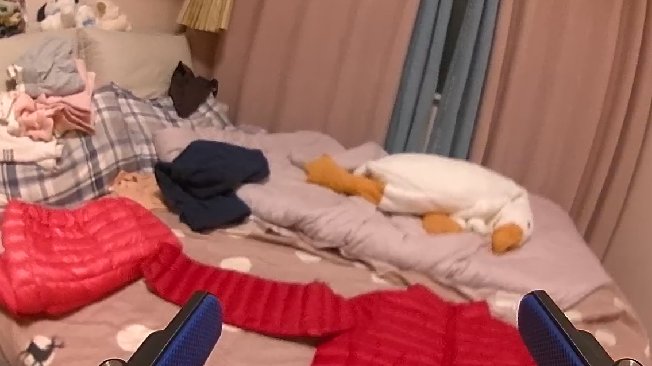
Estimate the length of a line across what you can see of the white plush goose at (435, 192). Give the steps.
Real size ≈ 75.4 cm
Edge pixels: (322, 156), (533, 223)
Apparent size = sqrt((533 - 322)^2 + (223 - 156)^2) = 221 px
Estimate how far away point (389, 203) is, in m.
1.07
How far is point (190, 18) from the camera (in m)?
1.58
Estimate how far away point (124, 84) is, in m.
1.13
